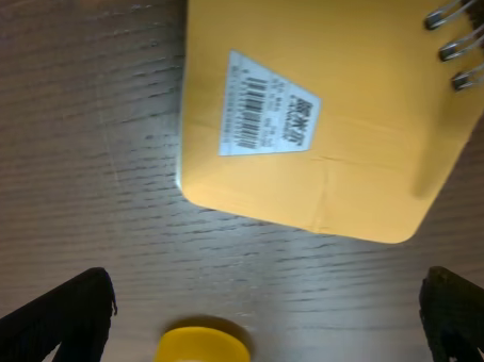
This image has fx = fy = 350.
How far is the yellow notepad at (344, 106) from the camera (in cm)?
9.3
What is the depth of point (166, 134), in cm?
12.0
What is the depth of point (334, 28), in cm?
8.2
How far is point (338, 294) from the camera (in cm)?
15.9
